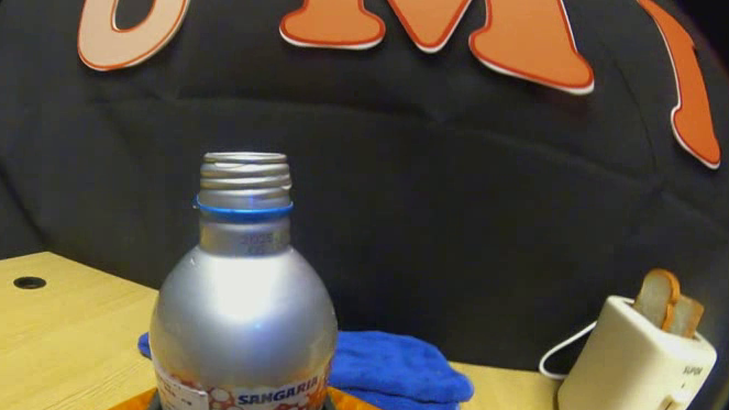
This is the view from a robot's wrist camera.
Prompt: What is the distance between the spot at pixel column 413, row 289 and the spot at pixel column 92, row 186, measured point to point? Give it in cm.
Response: Roughly 45.2 centimeters in a straight line.

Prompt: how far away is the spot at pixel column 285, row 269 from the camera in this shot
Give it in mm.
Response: It's roughly 89 millimeters from the lens.

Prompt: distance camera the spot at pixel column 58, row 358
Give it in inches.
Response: Around 6.9 inches.

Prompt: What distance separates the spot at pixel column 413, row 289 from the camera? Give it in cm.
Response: The depth is 35.6 centimeters.

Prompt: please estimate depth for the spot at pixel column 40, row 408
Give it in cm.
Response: Approximately 11.7 centimeters.

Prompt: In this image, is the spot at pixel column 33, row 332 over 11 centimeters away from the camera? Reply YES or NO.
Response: YES

